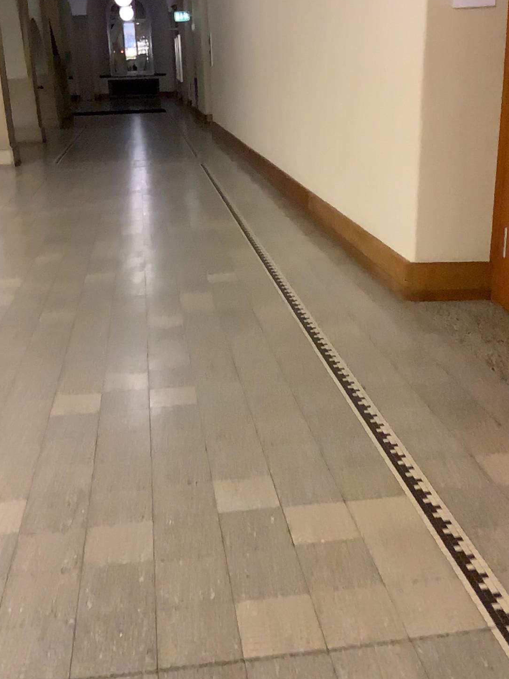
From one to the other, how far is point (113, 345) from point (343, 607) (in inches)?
84.2

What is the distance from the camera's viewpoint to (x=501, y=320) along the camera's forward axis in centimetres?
390

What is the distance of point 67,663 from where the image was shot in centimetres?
177

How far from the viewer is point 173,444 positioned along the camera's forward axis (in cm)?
278

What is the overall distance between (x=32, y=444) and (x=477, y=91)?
283cm

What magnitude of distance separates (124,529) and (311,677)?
780mm

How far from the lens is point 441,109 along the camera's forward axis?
3.93 metres

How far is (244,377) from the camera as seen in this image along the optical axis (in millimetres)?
3357

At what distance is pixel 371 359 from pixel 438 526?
4.29 feet

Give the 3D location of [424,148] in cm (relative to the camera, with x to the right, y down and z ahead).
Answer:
(91, -102, 401)

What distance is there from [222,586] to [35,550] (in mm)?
570

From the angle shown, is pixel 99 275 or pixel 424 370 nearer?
pixel 424 370

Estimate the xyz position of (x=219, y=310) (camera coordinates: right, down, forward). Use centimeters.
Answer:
(-20, -16, 420)

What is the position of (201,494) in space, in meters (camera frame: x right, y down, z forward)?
(-0.17, 0.50, 2.46)

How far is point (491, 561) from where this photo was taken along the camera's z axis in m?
2.09

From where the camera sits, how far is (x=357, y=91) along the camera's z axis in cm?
491

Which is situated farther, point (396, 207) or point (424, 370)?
point (396, 207)

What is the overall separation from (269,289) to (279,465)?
6.70 feet

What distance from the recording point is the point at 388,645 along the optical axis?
5.93ft

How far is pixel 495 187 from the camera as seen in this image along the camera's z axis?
401 centimetres

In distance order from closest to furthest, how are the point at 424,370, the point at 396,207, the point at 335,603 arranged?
the point at 335,603, the point at 424,370, the point at 396,207

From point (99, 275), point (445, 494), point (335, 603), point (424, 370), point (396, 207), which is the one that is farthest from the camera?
point (99, 275)
